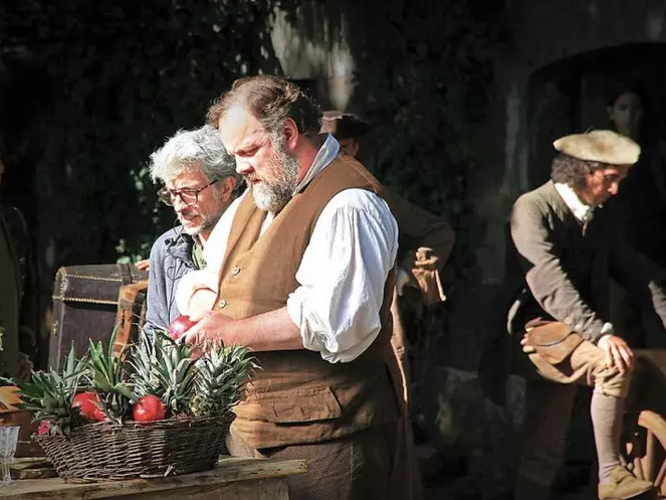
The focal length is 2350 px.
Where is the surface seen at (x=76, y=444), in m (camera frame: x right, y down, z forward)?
(-0.56, 0.42, 5.11)

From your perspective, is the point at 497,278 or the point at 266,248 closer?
the point at 266,248

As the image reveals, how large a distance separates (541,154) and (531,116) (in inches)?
7.6

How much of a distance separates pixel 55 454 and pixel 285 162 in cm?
125

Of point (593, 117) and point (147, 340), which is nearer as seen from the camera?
point (147, 340)

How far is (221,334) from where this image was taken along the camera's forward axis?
5.82 m

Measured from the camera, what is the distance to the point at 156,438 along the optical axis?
512 cm

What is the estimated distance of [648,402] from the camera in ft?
30.6

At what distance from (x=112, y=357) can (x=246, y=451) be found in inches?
36.9

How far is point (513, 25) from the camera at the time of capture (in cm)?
1154

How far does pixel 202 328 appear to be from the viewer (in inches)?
228

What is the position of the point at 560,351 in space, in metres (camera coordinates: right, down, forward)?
(0.92, 0.41, 9.50)

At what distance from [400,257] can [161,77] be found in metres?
3.03

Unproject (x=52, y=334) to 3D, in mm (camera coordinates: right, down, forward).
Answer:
(-1172, 353, 9813)

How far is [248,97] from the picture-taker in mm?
6066

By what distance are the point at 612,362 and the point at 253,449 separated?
344 centimetres

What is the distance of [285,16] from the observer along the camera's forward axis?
12594 mm

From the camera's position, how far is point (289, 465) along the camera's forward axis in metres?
5.45

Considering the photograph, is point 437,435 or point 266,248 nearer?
point 266,248

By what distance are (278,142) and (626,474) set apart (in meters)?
3.60

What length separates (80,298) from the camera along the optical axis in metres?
9.59
